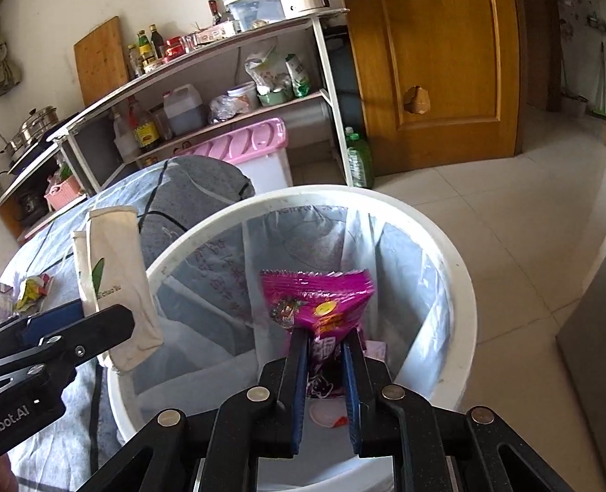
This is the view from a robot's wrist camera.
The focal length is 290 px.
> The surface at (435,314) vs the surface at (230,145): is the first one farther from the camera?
No.
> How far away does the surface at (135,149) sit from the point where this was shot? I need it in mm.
Approximately 1175 millimeters.
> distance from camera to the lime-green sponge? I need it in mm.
Can't see any lime-green sponge.
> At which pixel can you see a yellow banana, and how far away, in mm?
Not visible.
